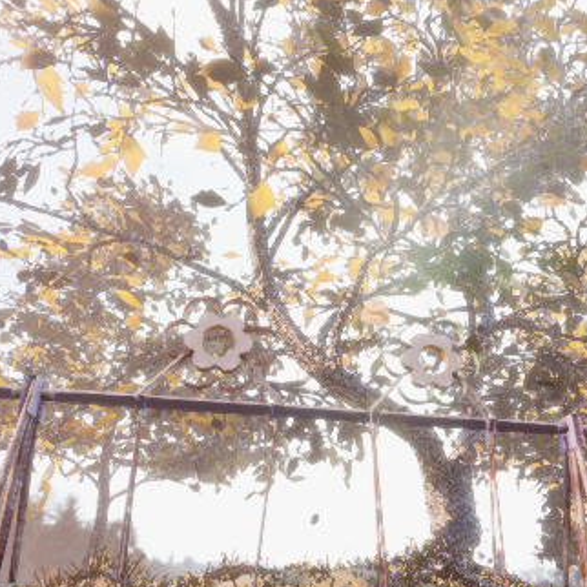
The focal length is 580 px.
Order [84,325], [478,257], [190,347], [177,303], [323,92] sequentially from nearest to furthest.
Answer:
[190,347] → [323,92] → [478,257] → [84,325] → [177,303]

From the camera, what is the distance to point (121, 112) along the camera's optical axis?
20.3 m

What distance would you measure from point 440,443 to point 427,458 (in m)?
0.74

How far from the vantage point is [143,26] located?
17.7 metres

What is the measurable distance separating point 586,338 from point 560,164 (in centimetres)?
939

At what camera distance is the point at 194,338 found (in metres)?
6.78

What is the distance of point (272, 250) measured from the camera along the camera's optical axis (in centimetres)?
2101

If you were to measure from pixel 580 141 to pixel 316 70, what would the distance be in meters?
16.6

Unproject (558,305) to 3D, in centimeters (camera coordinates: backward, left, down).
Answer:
(-4007, -1928, 86)

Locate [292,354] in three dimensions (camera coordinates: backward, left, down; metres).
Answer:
(-18.33, -0.07, 1.99)

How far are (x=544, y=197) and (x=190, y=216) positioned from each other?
37961 millimetres

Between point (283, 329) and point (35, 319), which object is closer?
point (283, 329)

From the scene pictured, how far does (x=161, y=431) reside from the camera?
39874 mm

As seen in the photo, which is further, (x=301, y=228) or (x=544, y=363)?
(x=544, y=363)

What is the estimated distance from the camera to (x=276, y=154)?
17.4 meters

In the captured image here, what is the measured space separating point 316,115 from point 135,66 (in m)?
5.31

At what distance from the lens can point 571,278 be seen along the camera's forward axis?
9.09 m

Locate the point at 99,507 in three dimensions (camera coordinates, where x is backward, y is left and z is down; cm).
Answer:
(-4056, 1290, 1476)

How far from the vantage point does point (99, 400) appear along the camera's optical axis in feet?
21.0

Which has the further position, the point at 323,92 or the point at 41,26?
the point at 41,26

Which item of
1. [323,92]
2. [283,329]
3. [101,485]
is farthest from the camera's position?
[101,485]

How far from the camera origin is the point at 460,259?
20.8m

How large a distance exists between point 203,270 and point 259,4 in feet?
25.2
